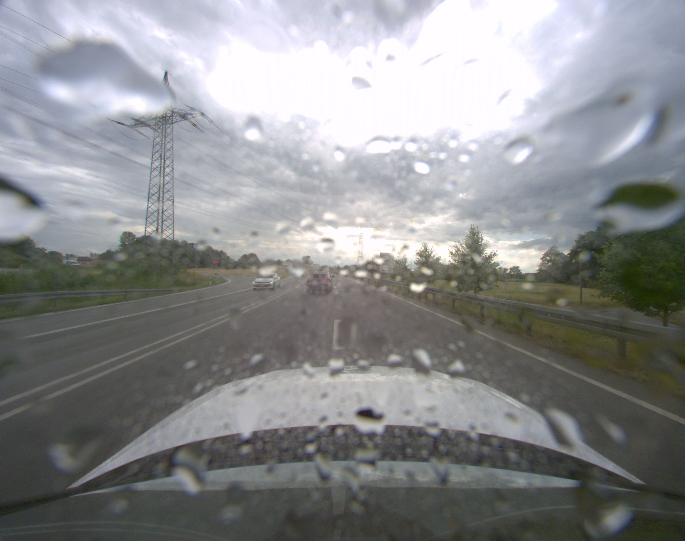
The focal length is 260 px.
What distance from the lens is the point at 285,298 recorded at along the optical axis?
15.1 metres

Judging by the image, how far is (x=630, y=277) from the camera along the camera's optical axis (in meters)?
7.51

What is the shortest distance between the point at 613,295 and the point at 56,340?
15.5m

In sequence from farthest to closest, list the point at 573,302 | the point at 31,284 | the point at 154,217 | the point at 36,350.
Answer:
the point at 154,217, the point at 573,302, the point at 31,284, the point at 36,350

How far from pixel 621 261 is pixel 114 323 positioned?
16735mm

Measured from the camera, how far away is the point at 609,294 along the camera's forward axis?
828 centimetres

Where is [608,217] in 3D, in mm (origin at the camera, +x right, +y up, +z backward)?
(8818, 1725, -8664)

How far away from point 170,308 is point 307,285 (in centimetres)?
730

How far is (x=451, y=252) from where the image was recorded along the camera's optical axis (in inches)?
740

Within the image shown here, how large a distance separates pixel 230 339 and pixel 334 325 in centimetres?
261

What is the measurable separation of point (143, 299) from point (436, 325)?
17033 millimetres

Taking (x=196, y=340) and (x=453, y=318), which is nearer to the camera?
(x=196, y=340)

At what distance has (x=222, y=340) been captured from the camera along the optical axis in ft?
19.1

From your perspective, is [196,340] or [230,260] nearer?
[196,340]

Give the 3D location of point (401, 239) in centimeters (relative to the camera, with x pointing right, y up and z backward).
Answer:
(611, 332, -2901)

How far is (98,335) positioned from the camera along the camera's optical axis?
20.8 ft

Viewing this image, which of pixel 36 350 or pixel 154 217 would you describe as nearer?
pixel 36 350

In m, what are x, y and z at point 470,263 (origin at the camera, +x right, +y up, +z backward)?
(8.57, 0.40, -17.83)

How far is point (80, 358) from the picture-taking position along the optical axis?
4629 millimetres

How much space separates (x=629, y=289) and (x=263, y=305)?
530 inches

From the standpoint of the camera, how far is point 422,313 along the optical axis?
29.1ft

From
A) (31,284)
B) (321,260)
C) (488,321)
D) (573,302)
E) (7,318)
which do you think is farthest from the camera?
(573,302)

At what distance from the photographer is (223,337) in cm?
603
